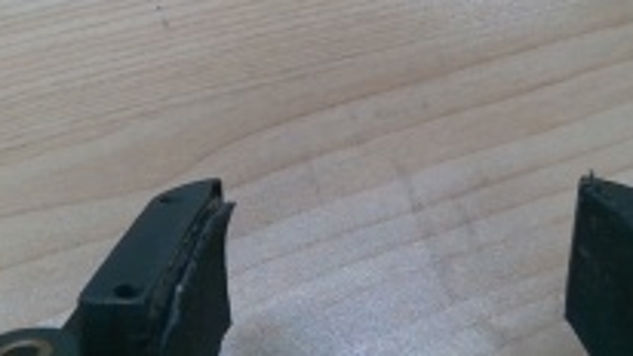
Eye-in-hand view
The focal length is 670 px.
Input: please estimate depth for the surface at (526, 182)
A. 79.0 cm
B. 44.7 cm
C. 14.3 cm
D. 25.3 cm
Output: C
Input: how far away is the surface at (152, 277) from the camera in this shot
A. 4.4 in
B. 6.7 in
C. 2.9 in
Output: C
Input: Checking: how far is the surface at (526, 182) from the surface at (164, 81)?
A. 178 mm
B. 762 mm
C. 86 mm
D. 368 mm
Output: C
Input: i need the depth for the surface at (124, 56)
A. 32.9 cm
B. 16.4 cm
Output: B
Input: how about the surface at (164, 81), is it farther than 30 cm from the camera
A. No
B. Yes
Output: A
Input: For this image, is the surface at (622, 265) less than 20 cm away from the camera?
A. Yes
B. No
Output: A
